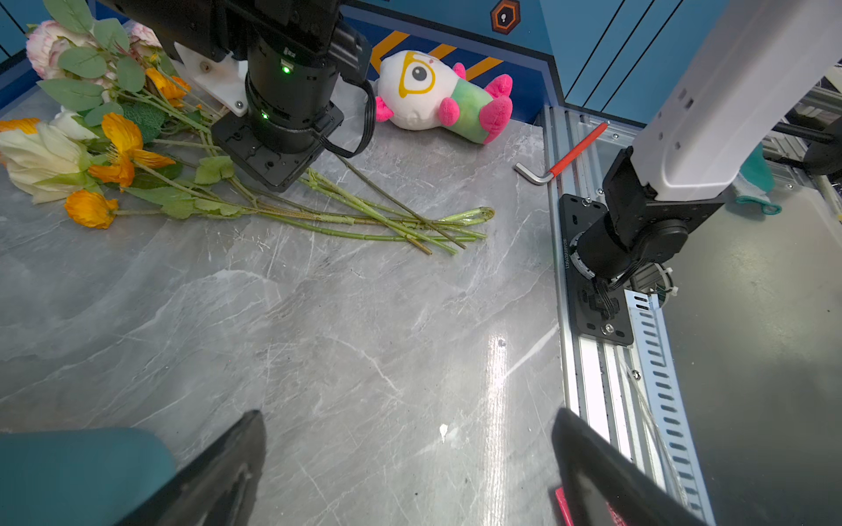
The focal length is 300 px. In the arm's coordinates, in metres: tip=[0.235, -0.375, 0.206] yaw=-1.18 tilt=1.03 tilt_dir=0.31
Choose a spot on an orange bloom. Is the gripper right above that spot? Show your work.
Orange bloom: pixel (89, 209)
Where the gripper would land: (378, 444)
Error right in the image: about -0.293 m
Error up in the image: about 0.187 m
Image right, in the arm's axes = (cos(yaw), sin(yaw)) = (cos(-1.18), sin(-1.18)) = (0.381, -0.925)
Image up, in the arm's axes = (-sin(yaw), cos(yaw)) = (0.925, 0.381)
Move = error right * image right + error up * image up = -0.293 * (0.381, -0.925) + 0.187 * (0.925, 0.381) = (0.061, 0.342) m
Goal = tip + move = (0.235, -0.375) + (0.061, 0.342) = (0.296, -0.033) m
Length of the move = sqrt(0.061^2 + 0.342^2) = 0.347 m
Lined up (within 0.02 m)? 0.347 >= 0.02, so no
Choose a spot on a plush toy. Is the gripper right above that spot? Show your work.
Plush toy: pixel (428, 97)
Where the gripper would land: (378, 444)
Error right in the image: about 0.045 m
Error up in the image: about 0.374 m
Image right, in the arm's axes = (cos(yaw), sin(yaw)) = (cos(-1.18), sin(-1.18)) = (0.381, -0.925)
Image up, in the arm's axes = (-sin(yaw), cos(yaw)) = (0.925, 0.381)
Move = error right * image right + error up * image up = 0.045 * (0.381, -0.925) + 0.374 * (0.925, 0.381) = (0.363, 0.101) m
Goal = tip + move = (0.235, -0.375) + (0.363, 0.101) = (0.598, -0.274) m
Length of the move = sqrt(0.363^2 + 0.101^2) = 0.377 m
Lined up (within 0.02 m)? 0.377 >= 0.02, so no
